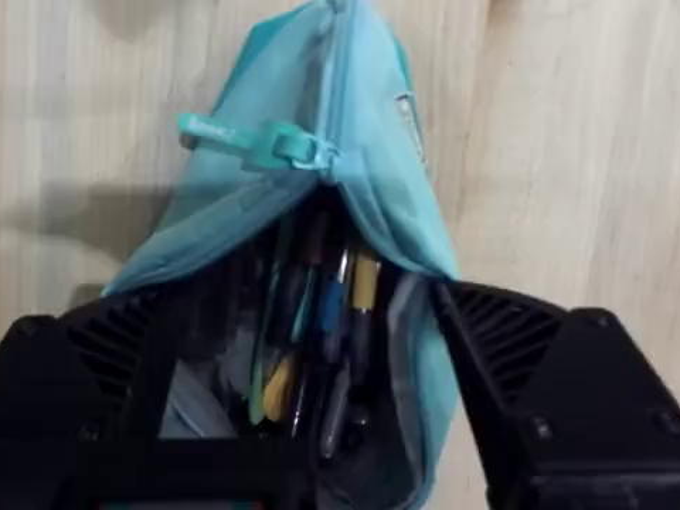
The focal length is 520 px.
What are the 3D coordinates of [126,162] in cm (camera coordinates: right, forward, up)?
(-10.0, 23.6, 4.3)

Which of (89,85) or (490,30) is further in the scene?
(490,30)

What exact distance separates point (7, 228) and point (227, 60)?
0.127 meters

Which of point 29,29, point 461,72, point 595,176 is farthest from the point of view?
point 595,176

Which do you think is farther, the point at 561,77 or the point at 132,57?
the point at 561,77

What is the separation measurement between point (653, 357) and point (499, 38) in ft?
0.729

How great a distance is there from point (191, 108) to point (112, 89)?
3.6 cm

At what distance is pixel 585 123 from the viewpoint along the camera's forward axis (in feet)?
0.993

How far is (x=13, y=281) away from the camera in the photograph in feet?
0.752

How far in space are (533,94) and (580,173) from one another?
0.179 feet

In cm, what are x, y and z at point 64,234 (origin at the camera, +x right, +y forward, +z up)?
(-12.8, 23.3, 1.0)

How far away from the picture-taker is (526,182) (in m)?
0.297

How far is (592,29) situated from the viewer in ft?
0.970

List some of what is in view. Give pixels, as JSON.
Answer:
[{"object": "bag", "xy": [377, 184]}]

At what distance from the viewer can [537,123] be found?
0.294m

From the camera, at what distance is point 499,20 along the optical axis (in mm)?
279

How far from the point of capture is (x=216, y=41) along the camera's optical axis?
24.0cm

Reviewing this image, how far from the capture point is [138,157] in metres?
0.237
